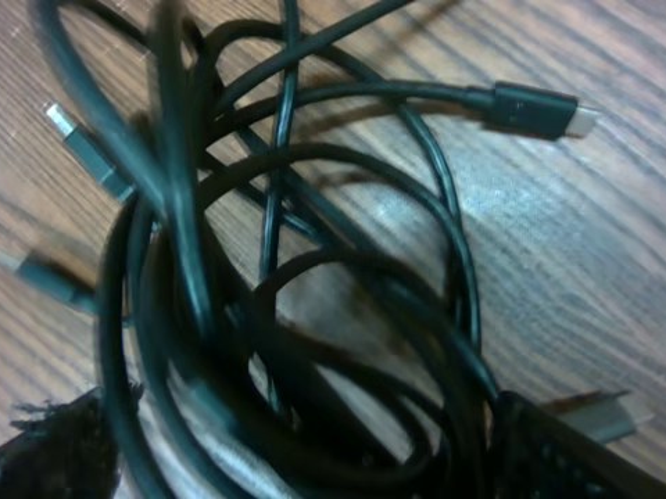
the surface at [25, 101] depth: 17 centimeters
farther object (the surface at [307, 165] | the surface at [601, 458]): The surface at [307, 165]
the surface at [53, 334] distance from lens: 17 centimeters
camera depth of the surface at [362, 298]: 14 centimeters
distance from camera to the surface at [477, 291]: 13 centimeters
